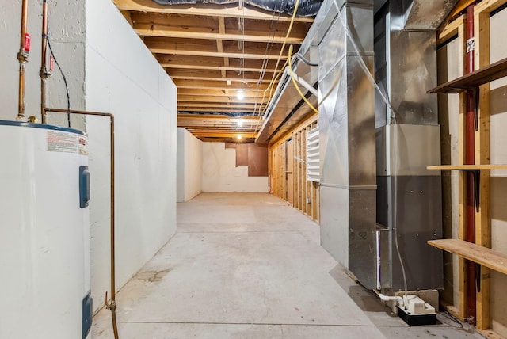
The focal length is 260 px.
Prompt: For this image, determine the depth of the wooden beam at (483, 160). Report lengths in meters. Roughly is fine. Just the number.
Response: 1.8

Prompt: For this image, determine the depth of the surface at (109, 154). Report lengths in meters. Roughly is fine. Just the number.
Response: 2.1

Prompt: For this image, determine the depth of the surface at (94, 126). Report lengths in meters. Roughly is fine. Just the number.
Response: 1.9

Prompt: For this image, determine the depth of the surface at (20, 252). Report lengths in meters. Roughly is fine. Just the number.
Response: 1.2

